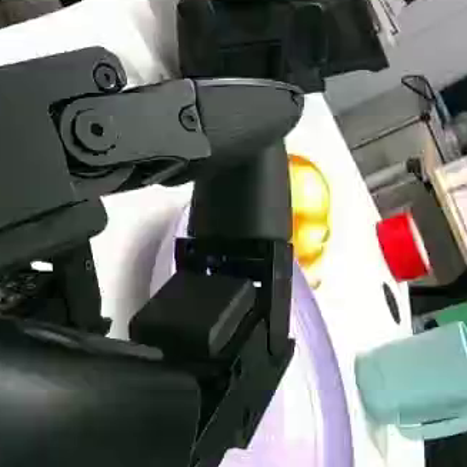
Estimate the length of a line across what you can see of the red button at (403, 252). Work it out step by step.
Physical span ≈ 9.2 cm
Edge pixels: (390, 216), (414, 279)
Span in pixels = √((414 - 390)² + (279 - 216)²) = 67 px
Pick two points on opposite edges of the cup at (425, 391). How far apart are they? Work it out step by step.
Physical span ≈ 8.4 cm
Edge pixels: (407, 338), (441, 437)
Span in pixels = √((441 - 407)² + (437 - 338)²) = 105 px
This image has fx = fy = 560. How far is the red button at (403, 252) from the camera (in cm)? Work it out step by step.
Distance = focal length · physical span / span in pixels = 560 · 9.2 / 67 = 76.9 cm
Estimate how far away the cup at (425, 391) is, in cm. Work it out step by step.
Distance = focal length · physical span / span in pixels = 560 · 8.4 / 105 = 44.8 cm
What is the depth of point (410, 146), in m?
1.800
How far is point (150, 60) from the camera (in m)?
0.332
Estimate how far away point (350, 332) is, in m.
0.521
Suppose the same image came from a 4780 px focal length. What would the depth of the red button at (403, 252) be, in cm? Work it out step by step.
Distance = focal length · physical span / span in pixels = 4780 · 9.2 / 67 = 656.4 cm
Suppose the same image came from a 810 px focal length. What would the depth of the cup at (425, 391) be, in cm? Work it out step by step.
Distance = focal length · physical span / span in pixels = 810 · 8.4 / 105 = 64.8 cm
